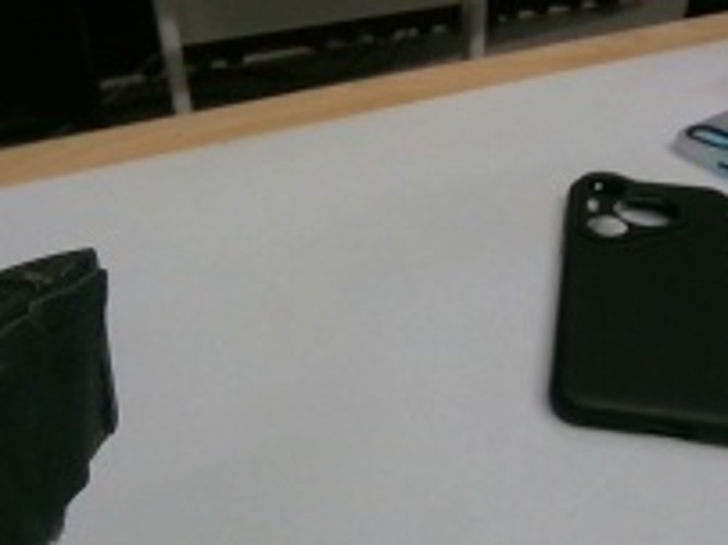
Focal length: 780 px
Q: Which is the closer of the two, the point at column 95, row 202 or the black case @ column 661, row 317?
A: Going with the black case @ column 661, row 317.
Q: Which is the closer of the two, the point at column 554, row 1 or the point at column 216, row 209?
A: Going with the point at column 216, row 209.
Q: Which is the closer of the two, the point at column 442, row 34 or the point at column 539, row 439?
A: Going with the point at column 539, row 439.
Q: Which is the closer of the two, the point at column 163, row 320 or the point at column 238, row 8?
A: Going with the point at column 163, row 320.
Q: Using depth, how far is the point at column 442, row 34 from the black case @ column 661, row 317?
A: Straight line: 220.9 cm.
